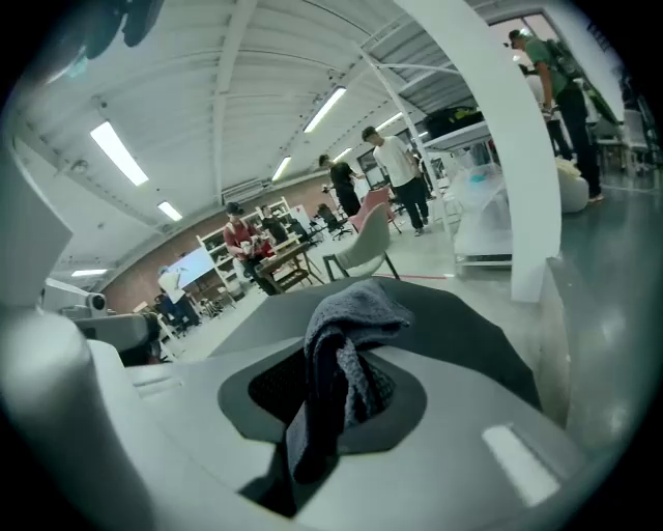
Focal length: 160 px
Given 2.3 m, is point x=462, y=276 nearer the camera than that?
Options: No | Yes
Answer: Yes
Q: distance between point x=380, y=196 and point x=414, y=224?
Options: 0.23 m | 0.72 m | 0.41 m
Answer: 0.72 m
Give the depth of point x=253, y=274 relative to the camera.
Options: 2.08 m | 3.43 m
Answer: 2.08 m
